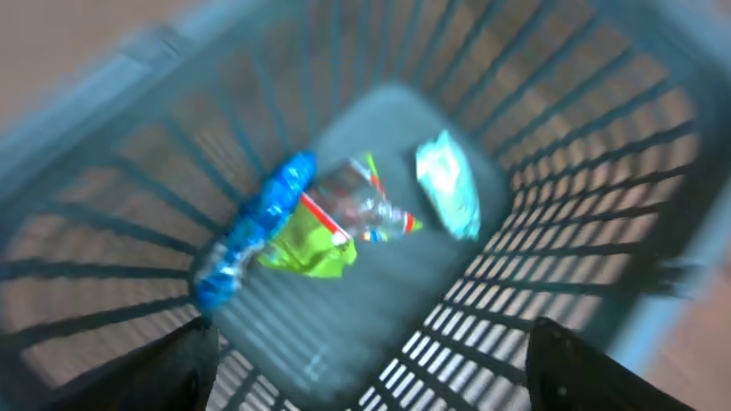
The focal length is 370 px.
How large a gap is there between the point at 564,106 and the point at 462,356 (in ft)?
0.782

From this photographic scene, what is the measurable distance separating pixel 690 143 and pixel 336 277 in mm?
330

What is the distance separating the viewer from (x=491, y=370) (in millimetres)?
254

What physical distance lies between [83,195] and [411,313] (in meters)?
0.326

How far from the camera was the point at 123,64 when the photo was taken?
0.169 metres

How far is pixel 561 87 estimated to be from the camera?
1.068ft

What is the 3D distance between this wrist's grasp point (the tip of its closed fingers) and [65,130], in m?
0.169

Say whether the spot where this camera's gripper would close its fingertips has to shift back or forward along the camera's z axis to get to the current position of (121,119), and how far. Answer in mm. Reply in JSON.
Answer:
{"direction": "forward", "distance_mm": 87}

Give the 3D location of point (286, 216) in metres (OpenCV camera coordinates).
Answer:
(-0.083, 0.010, 0.380)

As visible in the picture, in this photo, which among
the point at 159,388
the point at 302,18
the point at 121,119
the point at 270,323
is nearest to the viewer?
the point at 159,388

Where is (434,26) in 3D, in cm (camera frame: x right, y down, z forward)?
(6.7, -18.0, 36.9)

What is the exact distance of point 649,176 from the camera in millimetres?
271

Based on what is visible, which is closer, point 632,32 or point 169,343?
point 169,343

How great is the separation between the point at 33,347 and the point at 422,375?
267mm

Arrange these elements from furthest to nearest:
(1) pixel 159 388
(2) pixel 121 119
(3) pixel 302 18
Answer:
1. (3) pixel 302 18
2. (2) pixel 121 119
3. (1) pixel 159 388

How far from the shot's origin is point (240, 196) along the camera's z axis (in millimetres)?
373

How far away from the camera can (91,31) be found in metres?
0.415

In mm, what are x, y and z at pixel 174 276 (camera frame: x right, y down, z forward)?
(-184, 67, 353)

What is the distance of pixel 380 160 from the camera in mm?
455

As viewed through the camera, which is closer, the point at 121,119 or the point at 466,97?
the point at 121,119

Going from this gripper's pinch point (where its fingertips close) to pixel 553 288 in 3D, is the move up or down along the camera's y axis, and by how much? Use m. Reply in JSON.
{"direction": "down", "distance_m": 0.026}

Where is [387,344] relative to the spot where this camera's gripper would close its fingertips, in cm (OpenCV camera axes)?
(2.4, 11.8, 31.4)

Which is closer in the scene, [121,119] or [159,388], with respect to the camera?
[159,388]

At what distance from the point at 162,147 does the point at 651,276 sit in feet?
0.961

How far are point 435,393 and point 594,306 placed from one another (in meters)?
0.134

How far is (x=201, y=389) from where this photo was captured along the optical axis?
85mm

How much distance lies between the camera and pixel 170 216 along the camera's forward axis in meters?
0.289
